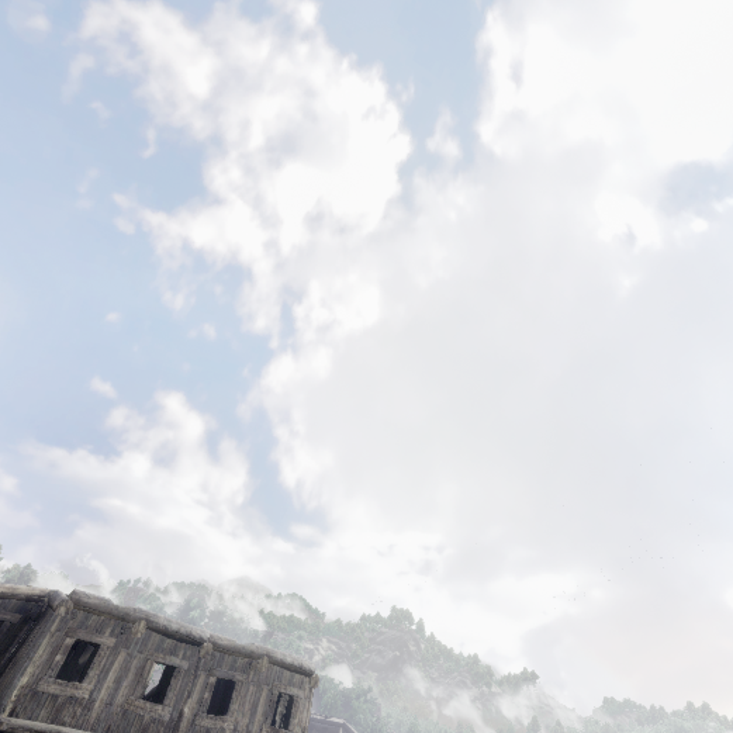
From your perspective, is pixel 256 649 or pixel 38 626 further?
pixel 256 649

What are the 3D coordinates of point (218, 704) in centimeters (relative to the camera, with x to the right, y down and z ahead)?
(-515, 1194, 1675)

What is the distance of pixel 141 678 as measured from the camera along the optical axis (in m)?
13.8

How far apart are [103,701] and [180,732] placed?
2473 mm

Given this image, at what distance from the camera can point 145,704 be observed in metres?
13.5

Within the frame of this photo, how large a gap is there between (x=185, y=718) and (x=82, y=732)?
2.74 metres

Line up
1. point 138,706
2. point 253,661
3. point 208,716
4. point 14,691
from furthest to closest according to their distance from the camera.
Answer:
1. point 253,661
2. point 208,716
3. point 138,706
4. point 14,691

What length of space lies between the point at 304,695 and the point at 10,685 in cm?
891

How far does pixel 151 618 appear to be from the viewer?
47.7 feet

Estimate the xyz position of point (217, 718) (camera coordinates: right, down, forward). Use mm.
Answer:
(-4499, 10772, 14521)

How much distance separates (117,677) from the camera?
13460 millimetres

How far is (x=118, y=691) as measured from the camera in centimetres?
1334

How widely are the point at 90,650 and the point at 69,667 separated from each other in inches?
27.0

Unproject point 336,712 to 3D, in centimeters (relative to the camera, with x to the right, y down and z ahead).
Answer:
(-458, 5884, 7940)

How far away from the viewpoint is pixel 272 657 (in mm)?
16327

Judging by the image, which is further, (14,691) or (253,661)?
(253,661)

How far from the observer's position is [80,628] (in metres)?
13.4

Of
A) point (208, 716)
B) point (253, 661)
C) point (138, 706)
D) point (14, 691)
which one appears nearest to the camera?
point (14, 691)

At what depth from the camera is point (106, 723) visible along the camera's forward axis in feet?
42.2

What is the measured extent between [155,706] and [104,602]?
3282 millimetres

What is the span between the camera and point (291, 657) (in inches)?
663

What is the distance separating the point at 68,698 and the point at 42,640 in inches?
64.0

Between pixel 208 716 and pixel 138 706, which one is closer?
pixel 138 706
